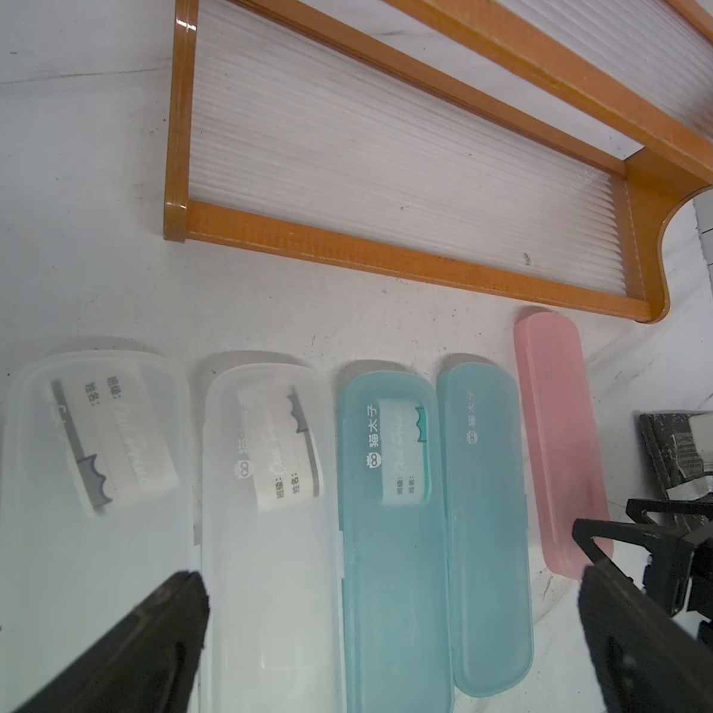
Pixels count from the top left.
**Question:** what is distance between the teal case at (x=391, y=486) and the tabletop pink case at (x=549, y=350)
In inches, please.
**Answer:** 7.9

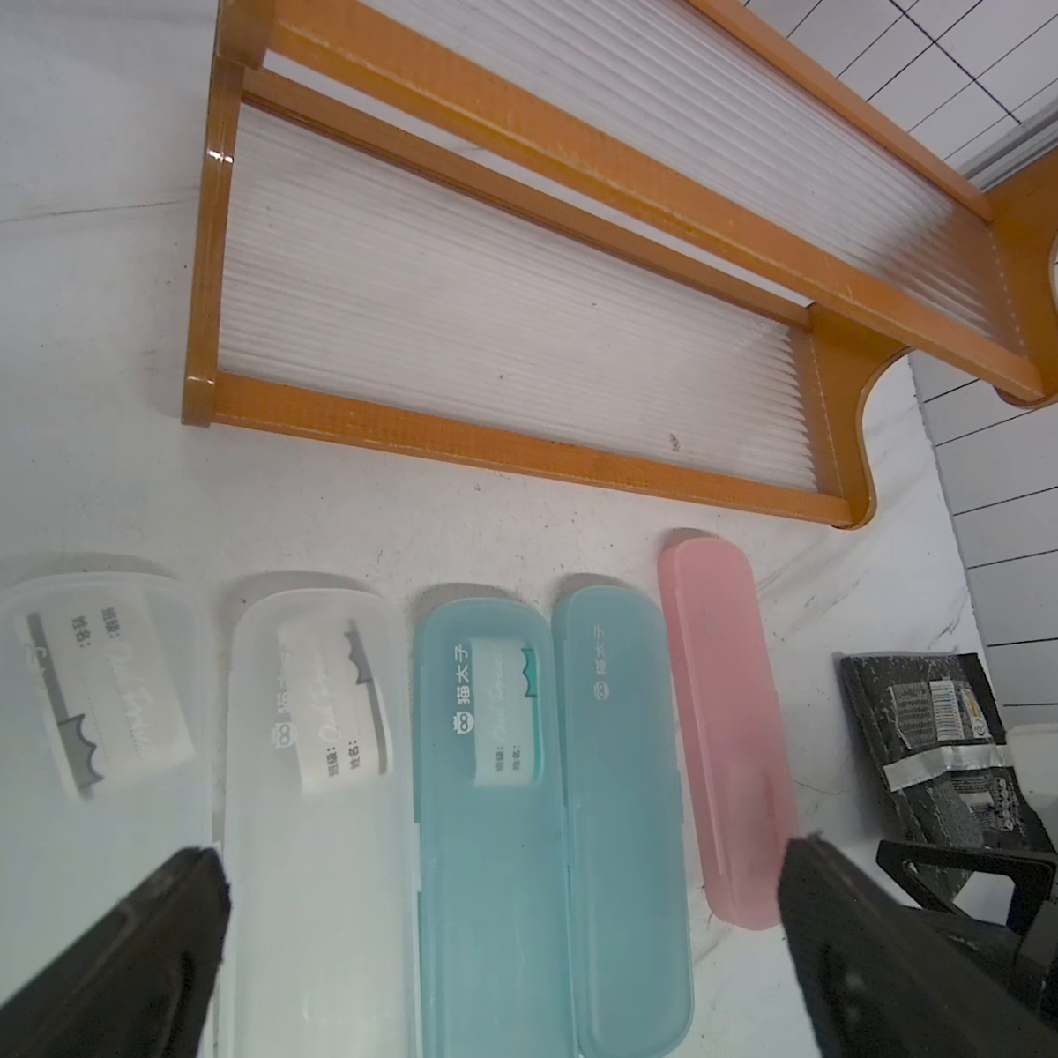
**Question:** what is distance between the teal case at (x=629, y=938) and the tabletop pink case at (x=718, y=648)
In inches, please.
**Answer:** 6.8

